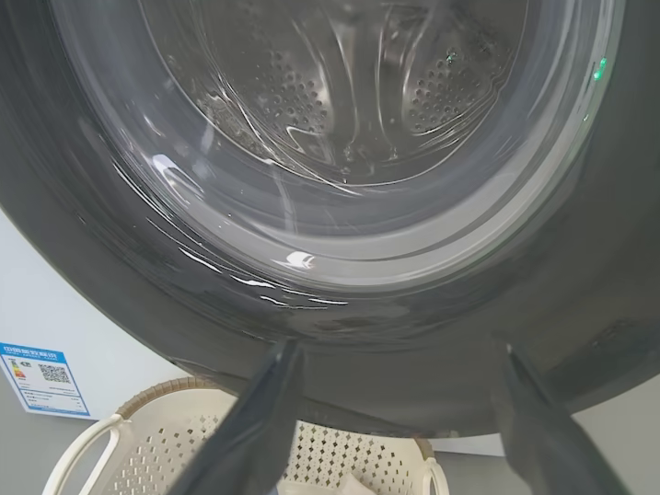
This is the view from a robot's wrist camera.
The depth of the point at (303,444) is 47.5 cm.
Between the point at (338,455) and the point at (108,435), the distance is 21.6 cm.
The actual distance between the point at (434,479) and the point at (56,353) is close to 37.1 cm.
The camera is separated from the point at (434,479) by 37.7 cm.
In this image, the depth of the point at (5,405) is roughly 55.9 cm.
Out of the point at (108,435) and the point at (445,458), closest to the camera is the point at (108,435).
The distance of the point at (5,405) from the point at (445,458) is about 51.2 cm.
